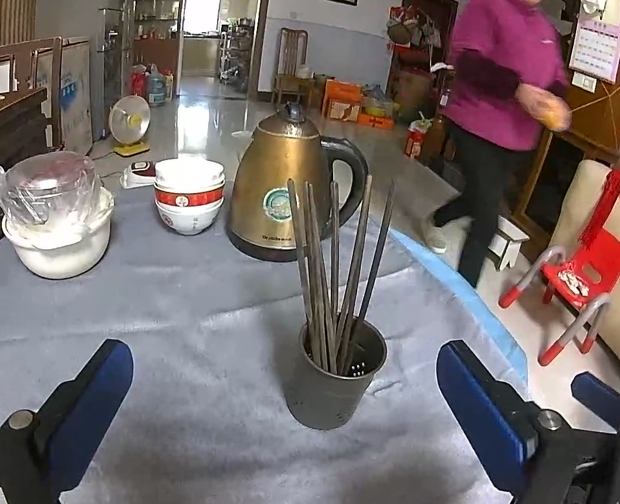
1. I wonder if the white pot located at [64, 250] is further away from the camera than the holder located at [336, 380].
Yep.
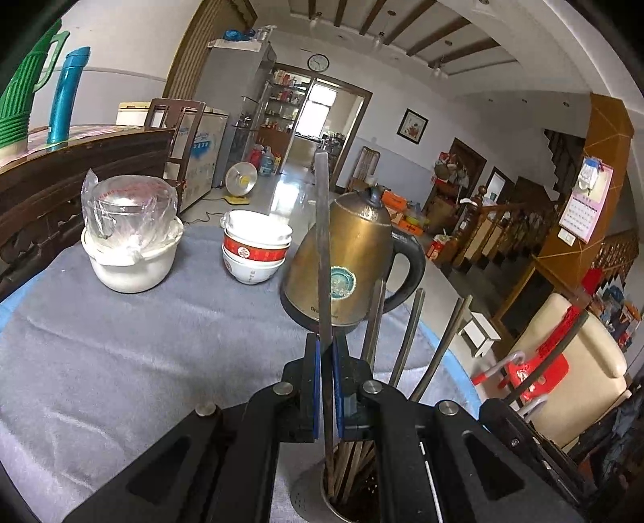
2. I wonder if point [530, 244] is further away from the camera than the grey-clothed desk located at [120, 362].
Yep.
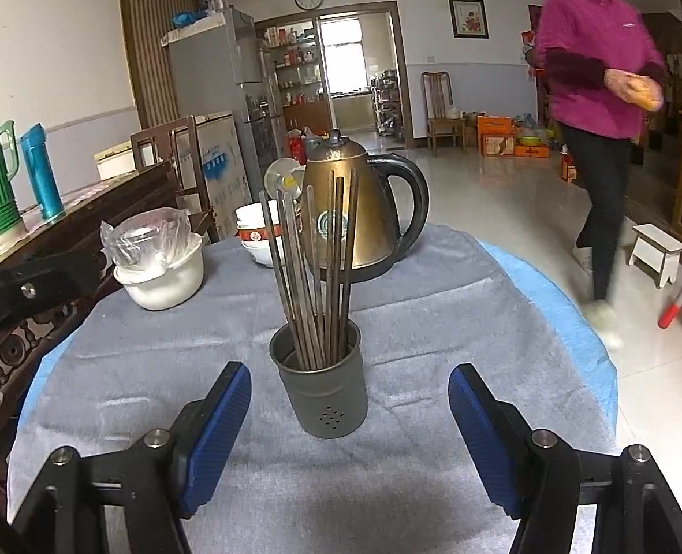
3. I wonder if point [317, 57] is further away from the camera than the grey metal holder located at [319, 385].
Yep.
